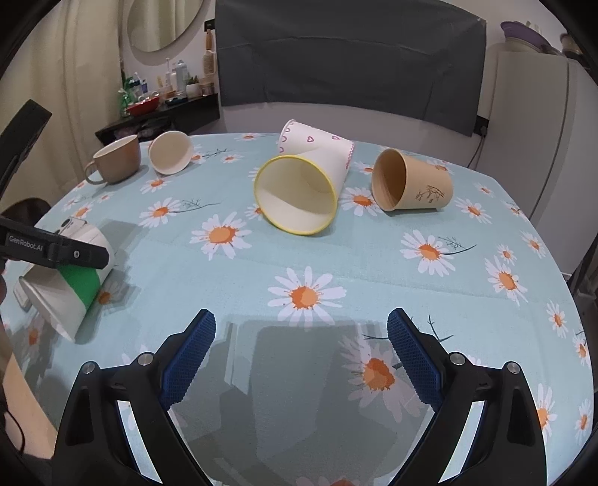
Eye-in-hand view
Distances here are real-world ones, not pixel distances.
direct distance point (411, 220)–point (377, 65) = 0.811 m
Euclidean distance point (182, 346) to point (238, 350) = 0.062 m
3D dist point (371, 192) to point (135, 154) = 0.411 m
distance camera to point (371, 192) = 0.276 m
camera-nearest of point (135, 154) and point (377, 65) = Point (135, 154)
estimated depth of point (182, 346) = 0.077 m
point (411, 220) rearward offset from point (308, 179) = 0.034 m
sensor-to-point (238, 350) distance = 0.134 m
